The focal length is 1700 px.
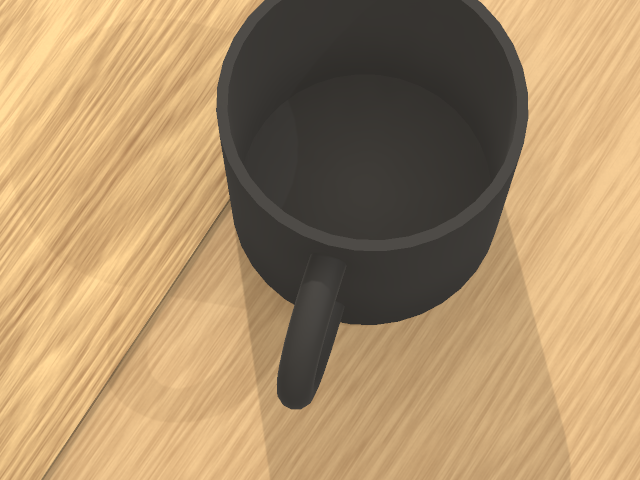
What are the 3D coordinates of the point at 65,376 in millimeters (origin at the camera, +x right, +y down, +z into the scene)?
(-75, 40, 503)

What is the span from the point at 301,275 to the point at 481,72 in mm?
77

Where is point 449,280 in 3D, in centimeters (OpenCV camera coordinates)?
(3.7, 1.2, 48.7)

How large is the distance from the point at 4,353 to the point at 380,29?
14.7 centimetres

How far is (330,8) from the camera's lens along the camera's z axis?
47.8cm

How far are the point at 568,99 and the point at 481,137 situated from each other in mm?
36

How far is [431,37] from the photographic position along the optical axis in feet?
1.605

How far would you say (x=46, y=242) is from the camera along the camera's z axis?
0.515 meters

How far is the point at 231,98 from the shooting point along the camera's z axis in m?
0.459

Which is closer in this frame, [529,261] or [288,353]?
[288,353]

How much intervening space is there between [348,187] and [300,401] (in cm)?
8.8

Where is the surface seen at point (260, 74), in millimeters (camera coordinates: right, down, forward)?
(-17, -47, 487)

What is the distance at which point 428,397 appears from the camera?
50.3 centimetres

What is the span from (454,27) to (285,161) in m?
0.074

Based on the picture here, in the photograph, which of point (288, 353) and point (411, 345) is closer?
point (288, 353)

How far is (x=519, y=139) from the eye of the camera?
444mm

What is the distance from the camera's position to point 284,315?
0.511m

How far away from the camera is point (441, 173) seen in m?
0.517

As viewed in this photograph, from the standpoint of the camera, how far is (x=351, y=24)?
49.1cm

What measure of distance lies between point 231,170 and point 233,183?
0.034ft

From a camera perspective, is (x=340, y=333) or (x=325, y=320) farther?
(x=340, y=333)
